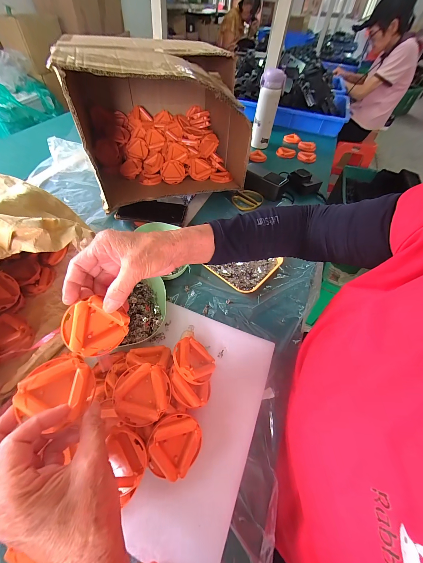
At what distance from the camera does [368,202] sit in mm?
269

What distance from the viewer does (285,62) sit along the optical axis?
1108mm

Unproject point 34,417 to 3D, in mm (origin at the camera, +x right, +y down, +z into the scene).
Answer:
(-143, 110, 180)

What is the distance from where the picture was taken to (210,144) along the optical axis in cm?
65.3

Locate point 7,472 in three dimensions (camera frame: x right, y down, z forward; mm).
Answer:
(-138, 129, 150)

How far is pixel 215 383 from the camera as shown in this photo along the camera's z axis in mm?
323

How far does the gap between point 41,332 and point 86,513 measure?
29.5cm

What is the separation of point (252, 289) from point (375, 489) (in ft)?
0.969

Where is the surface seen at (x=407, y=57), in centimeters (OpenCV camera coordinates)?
(138.8, -158.6, 159.5)

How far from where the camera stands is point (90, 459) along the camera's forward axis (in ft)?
0.575

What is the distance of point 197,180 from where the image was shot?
2.089 feet

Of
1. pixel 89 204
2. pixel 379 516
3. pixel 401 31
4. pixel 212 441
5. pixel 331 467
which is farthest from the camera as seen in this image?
pixel 401 31

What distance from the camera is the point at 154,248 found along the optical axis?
0.762ft

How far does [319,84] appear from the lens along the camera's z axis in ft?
3.504

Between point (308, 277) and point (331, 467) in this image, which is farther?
point (308, 277)

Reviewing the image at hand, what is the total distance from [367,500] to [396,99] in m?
2.580

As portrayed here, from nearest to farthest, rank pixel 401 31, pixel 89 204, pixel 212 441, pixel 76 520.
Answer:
pixel 76 520 < pixel 212 441 < pixel 89 204 < pixel 401 31

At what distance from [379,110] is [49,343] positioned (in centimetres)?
255.7

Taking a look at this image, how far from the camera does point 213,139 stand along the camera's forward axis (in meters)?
0.655

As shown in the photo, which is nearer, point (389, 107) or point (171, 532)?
point (171, 532)

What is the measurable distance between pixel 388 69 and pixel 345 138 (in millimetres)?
452

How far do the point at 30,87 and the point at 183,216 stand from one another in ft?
7.737

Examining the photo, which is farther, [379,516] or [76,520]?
[379,516]
